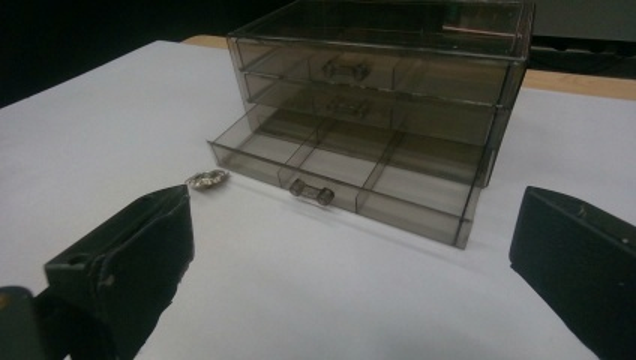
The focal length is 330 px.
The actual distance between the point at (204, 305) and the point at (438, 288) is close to 14.8 centimetres.
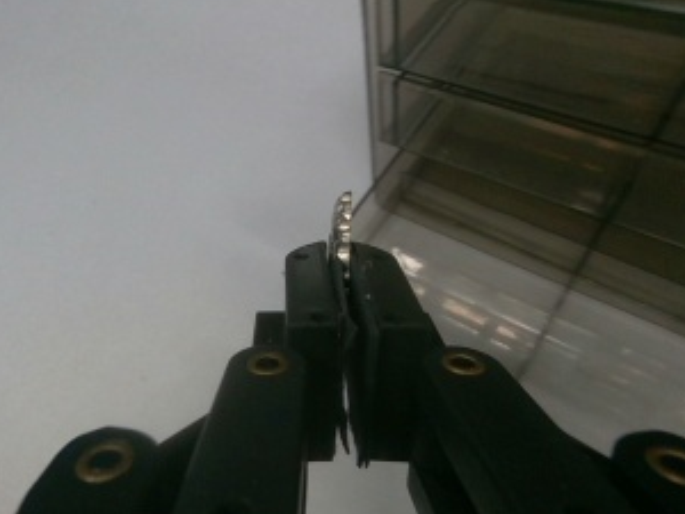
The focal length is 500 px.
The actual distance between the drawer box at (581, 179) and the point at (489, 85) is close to 3.9 centimetres.
